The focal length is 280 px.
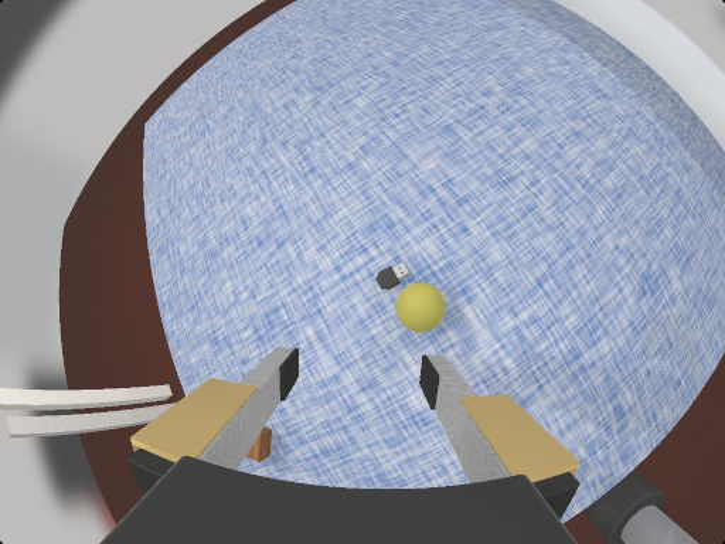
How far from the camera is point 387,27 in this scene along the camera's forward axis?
1.182 ft

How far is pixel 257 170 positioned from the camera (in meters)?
0.355

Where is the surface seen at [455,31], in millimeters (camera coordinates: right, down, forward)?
(151, -390, 320)

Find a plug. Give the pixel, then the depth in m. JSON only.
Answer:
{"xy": [391, 276], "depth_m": 0.264}

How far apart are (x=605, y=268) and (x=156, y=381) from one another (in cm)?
223.5

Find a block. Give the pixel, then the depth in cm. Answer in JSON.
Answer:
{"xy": [261, 446], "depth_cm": 25.0}

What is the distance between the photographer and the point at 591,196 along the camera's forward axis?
22.5 cm

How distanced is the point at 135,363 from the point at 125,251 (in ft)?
3.331

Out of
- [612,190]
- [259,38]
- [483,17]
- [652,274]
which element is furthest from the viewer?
[259,38]

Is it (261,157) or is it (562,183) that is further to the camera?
(261,157)

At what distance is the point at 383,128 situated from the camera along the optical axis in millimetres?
311

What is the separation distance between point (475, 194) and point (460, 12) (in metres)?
0.401

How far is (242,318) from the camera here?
311 mm

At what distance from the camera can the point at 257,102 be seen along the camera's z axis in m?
0.397

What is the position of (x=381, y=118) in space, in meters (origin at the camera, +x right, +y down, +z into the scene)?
(0.024, -0.192, 0.315)

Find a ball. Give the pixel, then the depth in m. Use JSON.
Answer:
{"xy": [421, 306], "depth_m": 0.216}

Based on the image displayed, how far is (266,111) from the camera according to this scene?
382 millimetres

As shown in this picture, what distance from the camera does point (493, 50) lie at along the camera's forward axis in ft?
0.965

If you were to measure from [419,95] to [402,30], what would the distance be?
0.613 feet

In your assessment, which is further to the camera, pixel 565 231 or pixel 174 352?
pixel 174 352
